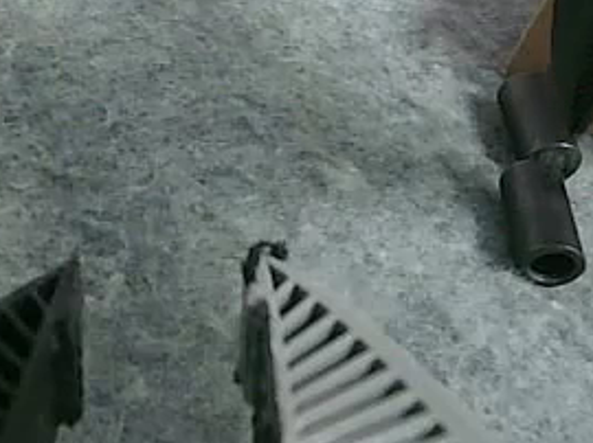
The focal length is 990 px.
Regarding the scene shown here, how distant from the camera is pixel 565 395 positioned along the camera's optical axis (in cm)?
26.1

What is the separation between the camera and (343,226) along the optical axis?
0.278m

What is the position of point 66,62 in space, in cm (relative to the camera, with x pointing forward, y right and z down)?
(29.0, -6.9, -4.8)

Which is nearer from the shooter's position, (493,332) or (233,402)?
(233,402)

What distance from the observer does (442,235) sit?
0.288m

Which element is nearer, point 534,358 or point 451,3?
point 534,358

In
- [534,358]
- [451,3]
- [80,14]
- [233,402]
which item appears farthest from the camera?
[451,3]

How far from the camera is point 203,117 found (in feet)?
0.957

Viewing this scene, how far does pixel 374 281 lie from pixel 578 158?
86mm

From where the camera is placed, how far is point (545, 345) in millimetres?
271

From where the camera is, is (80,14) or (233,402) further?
(80,14)

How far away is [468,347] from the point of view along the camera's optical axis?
262 mm

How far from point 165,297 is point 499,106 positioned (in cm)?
14.5

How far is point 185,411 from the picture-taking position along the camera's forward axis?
223 millimetres

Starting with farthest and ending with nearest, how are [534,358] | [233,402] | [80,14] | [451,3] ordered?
[451,3], [80,14], [534,358], [233,402]

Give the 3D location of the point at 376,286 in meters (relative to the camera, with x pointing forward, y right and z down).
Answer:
(0.267, 0.020, 0.017)

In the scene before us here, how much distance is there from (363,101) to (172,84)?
6.2 centimetres

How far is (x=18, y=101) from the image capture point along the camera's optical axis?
0.272 meters

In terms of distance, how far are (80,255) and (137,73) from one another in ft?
0.250

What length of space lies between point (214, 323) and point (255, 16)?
13.3 cm

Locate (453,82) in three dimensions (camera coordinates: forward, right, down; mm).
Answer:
(341, 52, -47)

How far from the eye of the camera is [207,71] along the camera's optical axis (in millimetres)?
307

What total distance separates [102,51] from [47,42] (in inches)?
0.68
